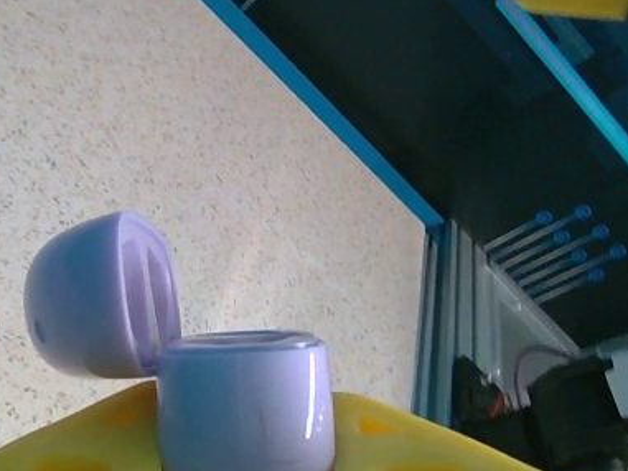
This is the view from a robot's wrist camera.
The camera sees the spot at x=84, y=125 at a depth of 17 in.
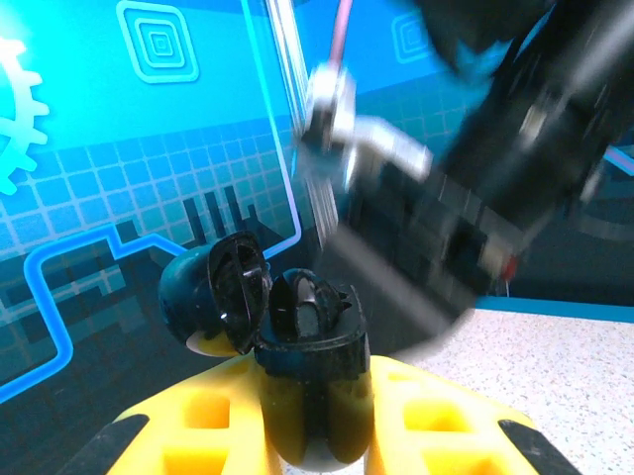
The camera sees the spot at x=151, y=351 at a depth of 22 in.
